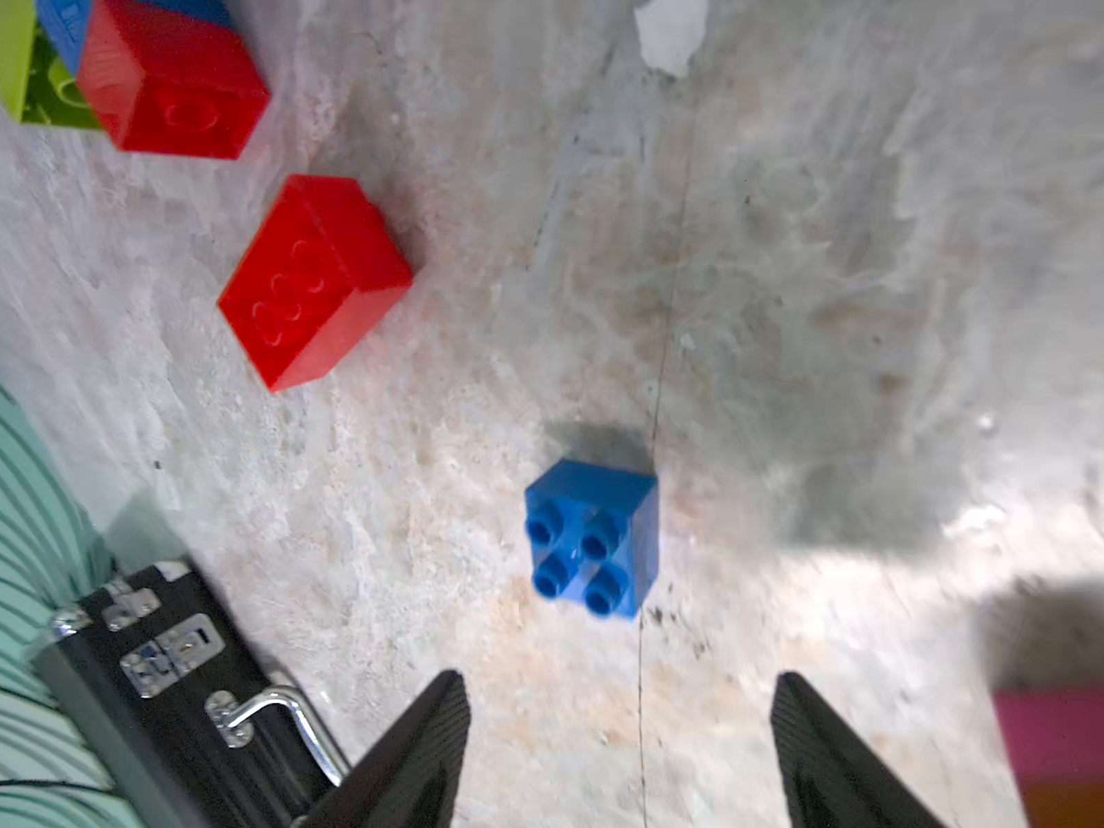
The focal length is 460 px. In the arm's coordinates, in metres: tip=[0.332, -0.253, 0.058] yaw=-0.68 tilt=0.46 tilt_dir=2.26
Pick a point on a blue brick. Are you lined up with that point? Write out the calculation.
Blue brick: at (590, 537)
Spot straight below the gripper: (687, 554)
Error right in the image ≈ -0.018 m
Error up in the image ≈ 0.014 m
Image right, in the arm's axes = (cos(yaw), sin(yaw)) = (cos(-0.68), sin(-0.68)) = (0.778, -0.629)
Image up, in the arm's axes = (-sin(yaw), cos(yaw)) = (0.629, 0.778)
Move = error right × image right + error up × image up = -0.018 × (0.778, -0.629) + 0.014 × (0.629, 0.778) = (-0.005, 0.022) m
Goal = tip + move = (0.332, -0.253) + (-0.005, 0.022) = (0.327, -0.231) m
Distance to move = √((-0.005)² + 0.022²) = 0.023 m
Lined up (within 0.02 m)? 0.023 ≥ 0.02, so no
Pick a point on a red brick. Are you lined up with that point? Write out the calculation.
Red brick: at (315, 279)
Spot straight below the gripper: (687, 554)
Error right in the image ≈ -0.103 m
Error up in the image ≈ 0.070 m
Image right, in the arm's axes = (cos(yaw), sin(yaw)) = (cos(-0.68), sin(-0.68)) = (0.778, -0.629)
Image up, in the arm's axes = (-sin(yaw), cos(yaw)) = (0.629, 0.778)
Move = error right × image right + error up × image up = -0.103 × (0.778, -0.629) + 0.070 × (0.629, 0.778) = (-0.036, 0.119) m
Goal = tip + move = (0.332, -0.253) + (-0.036, 0.119) = (0.296, -0.134) m
Distance to move = √((-0.036)² + 0.119²) = 0.124 m
Lined up (within 0.02 m)? 0.124 ≥ 0.02, so no
